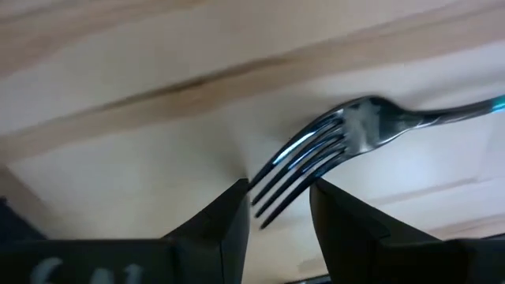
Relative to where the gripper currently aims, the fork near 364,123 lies 3.3cm right and 2.9cm up.
